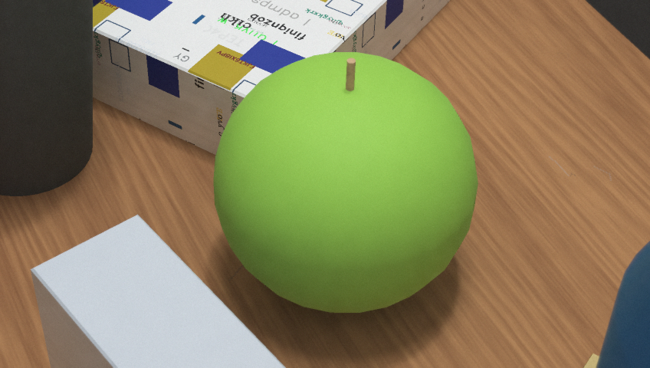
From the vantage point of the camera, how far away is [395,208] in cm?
34.9

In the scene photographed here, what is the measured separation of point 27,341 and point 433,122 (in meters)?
0.143

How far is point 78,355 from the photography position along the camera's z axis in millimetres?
343

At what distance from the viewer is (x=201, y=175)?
0.441 metres

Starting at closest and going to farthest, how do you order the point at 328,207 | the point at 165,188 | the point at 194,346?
1. the point at 194,346
2. the point at 328,207
3. the point at 165,188

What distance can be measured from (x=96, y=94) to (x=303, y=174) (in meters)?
0.146

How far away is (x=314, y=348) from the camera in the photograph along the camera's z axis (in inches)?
15.22

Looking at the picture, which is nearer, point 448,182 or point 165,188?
point 448,182

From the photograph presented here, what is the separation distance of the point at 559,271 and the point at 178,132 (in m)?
0.144

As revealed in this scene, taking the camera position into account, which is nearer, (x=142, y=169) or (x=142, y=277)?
(x=142, y=277)

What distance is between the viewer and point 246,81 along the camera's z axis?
1.393ft

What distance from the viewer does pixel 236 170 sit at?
36.2cm

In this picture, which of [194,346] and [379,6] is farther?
[379,6]

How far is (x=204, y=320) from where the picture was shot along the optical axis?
1.089ft

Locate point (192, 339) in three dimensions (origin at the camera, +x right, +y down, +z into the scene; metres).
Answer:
(-0.035, 0.041, 0.327)

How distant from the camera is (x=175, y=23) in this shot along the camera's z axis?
1.467 ft

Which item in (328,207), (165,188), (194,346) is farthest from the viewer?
(165,188)

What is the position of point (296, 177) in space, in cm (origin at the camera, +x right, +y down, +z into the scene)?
(-0.8, -0.2, 34.9)

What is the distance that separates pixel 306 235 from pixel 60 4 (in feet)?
0.349

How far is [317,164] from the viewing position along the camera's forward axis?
347 mm

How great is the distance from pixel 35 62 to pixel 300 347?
0.397 feet

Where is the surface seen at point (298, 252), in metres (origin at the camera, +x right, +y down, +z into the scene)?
(-0.008, 0.019, 0.354)

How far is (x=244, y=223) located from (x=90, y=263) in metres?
0.046
